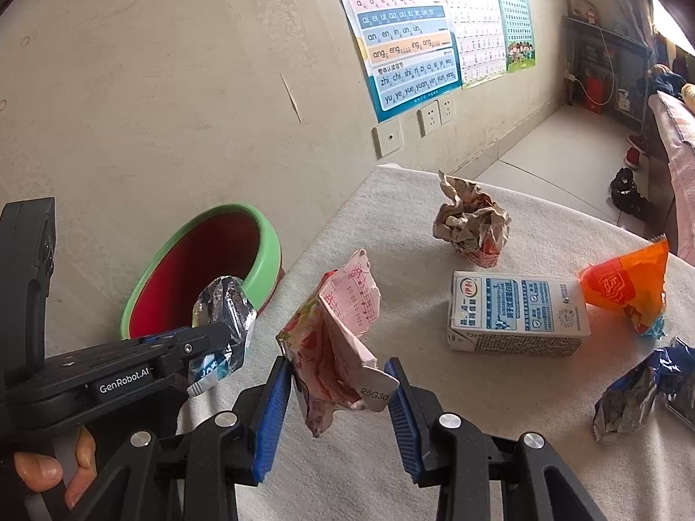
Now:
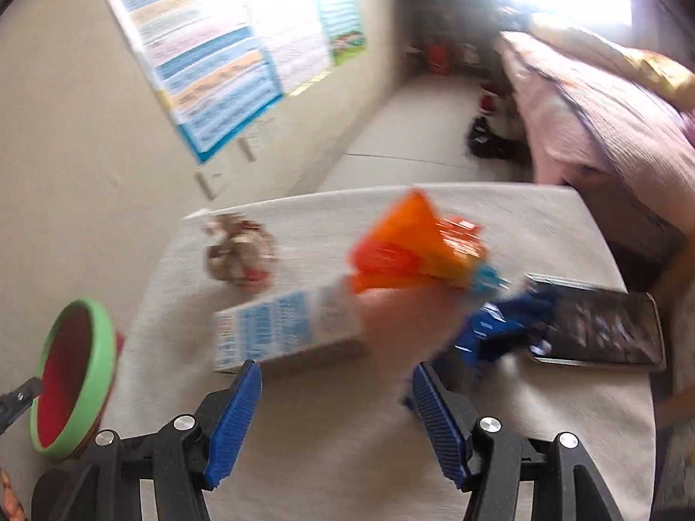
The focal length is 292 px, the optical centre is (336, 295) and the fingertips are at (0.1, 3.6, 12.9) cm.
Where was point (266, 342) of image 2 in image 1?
[509, 316]
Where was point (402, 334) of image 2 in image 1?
[595, 350]
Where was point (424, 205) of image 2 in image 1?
[664, 252]
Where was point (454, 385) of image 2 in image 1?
[621, 405]
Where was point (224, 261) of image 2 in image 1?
[465, 224]
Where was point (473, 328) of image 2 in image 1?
[656, 362]
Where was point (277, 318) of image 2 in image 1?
[521, 298]
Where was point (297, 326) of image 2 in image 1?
[539, 311]
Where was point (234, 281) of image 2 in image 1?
[463, 246]
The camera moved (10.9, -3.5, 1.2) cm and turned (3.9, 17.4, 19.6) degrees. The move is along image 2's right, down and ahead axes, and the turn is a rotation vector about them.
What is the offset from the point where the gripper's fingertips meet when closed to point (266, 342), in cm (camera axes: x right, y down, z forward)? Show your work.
Match in image 1: (509, 316)
Lens distortion: too large to triangulate
Depth ~ 18.7 cm
Right of the camera = (x - centre x) * depth / focal length = (266 - 336) * 18.7 / 292 = -4.5 cm
Down from the camera = (y - centre y) * depth / focal length = (342 - 295) * 18.7 / 292 = 3.0 cm
Offset = (right, down, depth) - fingertips = (-4.5, 3.0, 18.7) - (0.1, 3.6, 12.9) = (-4.6, -0.6, 5.8) cm
Between the fingers? no
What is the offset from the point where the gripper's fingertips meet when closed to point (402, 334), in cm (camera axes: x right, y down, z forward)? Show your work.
Match in image 1: (595, 350)
Lens distortion: too large to triangulate
Depth ~ 20.9 cm
Right of the camera = (x - centre x) * depth / focal length = (402 - 336) * 20.9 / 292 = 4.7 cm
Down from the camera = (y - centre y) * depth / focal length = (334 - 295) * 20.9 / 292 = 2.8 cm
Offset = (right, down, depth) - fingertips = (4.7, 2.8, 20.9) - (0.1, 3.6, 12.9) = (4.6, -0.8, 8.0) cm
Between the fingers? no
